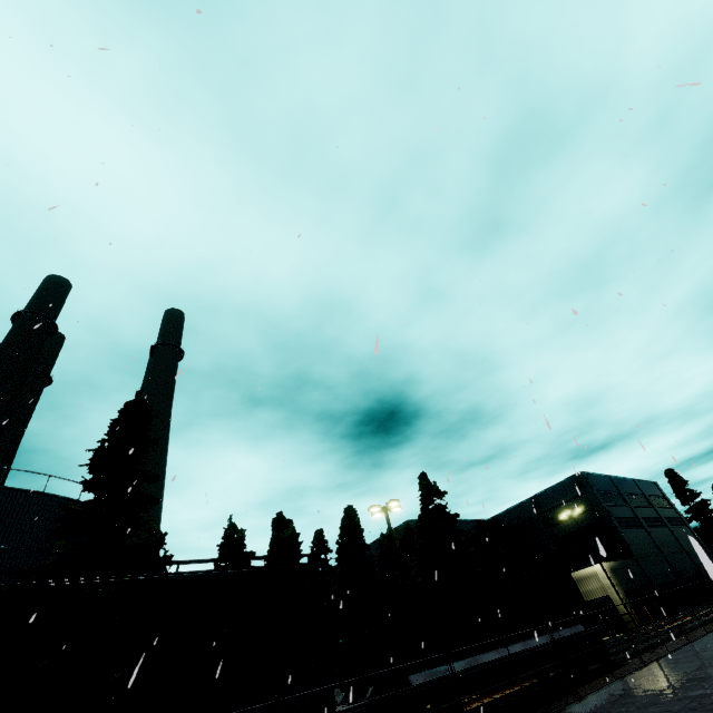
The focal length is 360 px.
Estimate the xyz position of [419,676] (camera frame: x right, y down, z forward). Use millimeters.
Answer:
(1933, 9834, 10945)

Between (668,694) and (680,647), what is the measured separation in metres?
11.1

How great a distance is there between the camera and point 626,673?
566 inches

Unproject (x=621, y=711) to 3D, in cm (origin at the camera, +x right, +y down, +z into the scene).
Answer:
(691, 927, 931)

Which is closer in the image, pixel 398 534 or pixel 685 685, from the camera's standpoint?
pixel 685 685

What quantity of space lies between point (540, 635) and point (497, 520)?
42.9 metres

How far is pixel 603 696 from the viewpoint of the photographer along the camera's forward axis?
37.0 feet

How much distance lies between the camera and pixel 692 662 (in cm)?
1271

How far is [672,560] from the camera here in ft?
143

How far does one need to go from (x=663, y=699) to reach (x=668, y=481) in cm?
8281

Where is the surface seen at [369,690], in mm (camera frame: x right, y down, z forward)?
(377, 9827, 10500)

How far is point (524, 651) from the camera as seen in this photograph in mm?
13320

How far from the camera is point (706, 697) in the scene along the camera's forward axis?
28.0 feet

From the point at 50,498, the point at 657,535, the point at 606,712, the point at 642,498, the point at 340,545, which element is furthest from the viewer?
the point at 642,498

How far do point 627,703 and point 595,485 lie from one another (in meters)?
43.0

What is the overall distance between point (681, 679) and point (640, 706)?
3.13 meters

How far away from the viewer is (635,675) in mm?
13039

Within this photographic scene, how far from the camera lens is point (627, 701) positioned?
33.0 feet

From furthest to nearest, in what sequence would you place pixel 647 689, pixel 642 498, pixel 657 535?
pixel 642 498 → pixel 657 535 → pixel 647 689

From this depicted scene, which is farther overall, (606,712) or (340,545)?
(340,545)

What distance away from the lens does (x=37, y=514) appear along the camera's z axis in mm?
20375

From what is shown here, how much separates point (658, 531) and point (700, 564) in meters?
7.41

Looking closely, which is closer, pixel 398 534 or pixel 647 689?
pixel 647 689
